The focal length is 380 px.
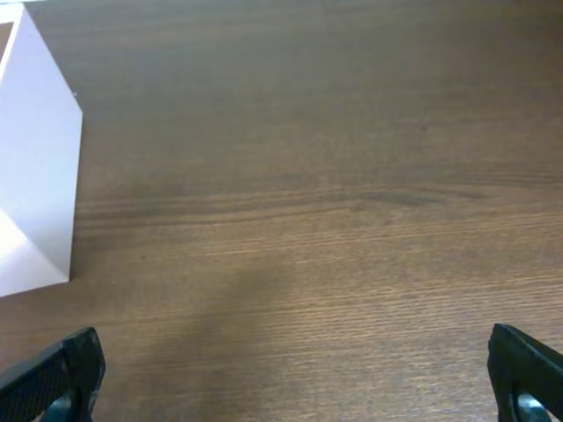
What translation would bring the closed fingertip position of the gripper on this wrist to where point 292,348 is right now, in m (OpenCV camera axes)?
(0.006, 0.047, 0.131)

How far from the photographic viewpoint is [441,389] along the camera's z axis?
209mm

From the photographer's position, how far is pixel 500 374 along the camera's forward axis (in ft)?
0.285

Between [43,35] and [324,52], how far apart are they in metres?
0.351

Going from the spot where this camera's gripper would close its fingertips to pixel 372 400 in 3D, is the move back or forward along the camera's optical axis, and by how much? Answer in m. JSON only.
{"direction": "forward", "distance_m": 0.113}

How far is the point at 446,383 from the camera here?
0.211 m

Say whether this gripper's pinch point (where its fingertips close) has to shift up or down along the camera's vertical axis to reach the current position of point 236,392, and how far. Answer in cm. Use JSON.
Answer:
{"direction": "down", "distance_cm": 6.7}

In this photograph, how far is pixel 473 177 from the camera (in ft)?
0.995

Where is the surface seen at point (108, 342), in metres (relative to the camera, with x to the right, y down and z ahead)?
(-0.105, 0.080, 0.232)

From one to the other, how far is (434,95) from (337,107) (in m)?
0.098

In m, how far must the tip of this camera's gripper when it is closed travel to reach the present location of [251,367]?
0.138

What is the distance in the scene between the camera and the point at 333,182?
1.004ft

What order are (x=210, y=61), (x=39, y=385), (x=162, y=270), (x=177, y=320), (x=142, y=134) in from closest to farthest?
(x=39, y=385) → (x=177, y=320) → (x=162, y=270) → (x=142, y=134) → (x=210, y=61)

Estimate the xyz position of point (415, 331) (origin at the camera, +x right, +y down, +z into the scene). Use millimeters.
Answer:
(82, 73, 230)

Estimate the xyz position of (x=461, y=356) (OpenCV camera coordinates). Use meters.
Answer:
(0.105, 0.085, 0.219)

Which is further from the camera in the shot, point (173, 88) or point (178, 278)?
point (173, 88)

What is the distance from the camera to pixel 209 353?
226 millimetres

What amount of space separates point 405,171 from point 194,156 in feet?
0.584

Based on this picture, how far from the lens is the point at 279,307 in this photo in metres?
0.242

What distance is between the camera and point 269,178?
1.017 ft

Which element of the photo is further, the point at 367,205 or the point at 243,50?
the point at 243,50

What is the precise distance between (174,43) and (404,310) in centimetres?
39.2

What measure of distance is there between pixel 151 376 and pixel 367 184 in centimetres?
20.3

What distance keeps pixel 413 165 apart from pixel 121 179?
24.2 cm

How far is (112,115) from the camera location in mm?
368

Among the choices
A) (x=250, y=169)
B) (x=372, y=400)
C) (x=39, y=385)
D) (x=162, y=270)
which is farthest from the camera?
(x=250, y=169)

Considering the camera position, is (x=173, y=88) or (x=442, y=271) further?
(x=173, y=88)
